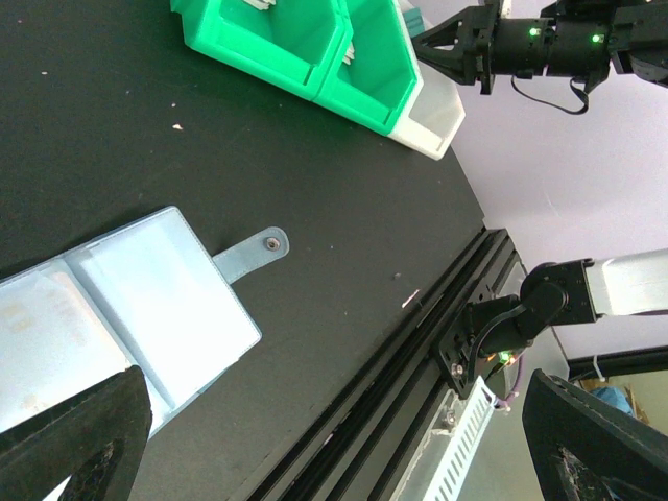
The distance from the camera to pixel 280,75 is 0.338 m.
The distance from the camera to pixel 397,262 is 0.441 m.
The distance from the camera to pixel 532,408 is 0.091 m.
The distance from the camera to pixel 473,150 is 0.726 m.
The distance from the camera to pixel 10,166 is 0.204 m.
